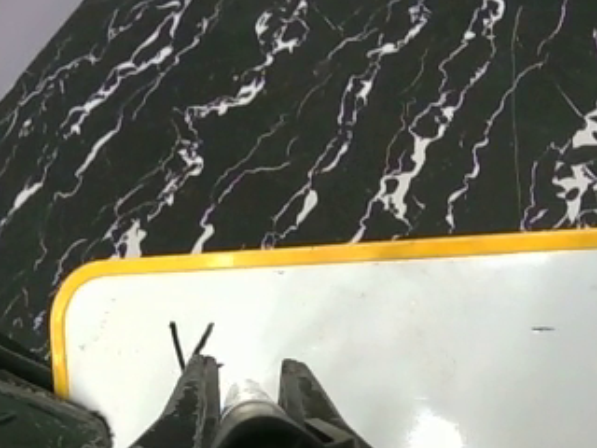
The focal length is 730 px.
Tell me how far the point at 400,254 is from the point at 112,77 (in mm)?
458

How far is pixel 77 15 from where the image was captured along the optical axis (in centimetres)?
69.4

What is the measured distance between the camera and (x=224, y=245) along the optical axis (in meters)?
0.479

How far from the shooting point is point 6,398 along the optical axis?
9.93 inches

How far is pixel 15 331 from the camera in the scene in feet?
1.620

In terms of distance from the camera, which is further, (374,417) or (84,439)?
(84,439)

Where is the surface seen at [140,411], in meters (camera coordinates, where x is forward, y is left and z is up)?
(0.256, 0.057, -0.067)

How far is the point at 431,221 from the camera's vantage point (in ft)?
1.442

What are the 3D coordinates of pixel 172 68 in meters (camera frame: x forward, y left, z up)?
(0.601, 0.103, 0.125)

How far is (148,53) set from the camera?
24.54 inches

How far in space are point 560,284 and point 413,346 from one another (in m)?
0.046

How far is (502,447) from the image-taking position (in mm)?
211

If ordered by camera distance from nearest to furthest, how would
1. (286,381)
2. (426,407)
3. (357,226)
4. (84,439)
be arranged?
(286,381) < (426,407) < (84,439) < (357,226)

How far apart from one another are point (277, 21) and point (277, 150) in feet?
0.444

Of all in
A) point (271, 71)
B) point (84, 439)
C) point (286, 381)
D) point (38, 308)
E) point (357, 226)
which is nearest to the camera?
point (286, 381)

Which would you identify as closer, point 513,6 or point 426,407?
point 426,407

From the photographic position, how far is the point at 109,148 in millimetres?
570

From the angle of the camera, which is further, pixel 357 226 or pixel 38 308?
pixel 38 308

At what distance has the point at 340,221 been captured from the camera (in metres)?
0.461

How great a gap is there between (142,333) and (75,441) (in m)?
0.048

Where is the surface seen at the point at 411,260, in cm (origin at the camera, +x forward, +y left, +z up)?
(22.2, -3.4, -1.1)

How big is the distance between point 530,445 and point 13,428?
0.580ft

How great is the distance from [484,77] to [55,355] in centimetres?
34.0
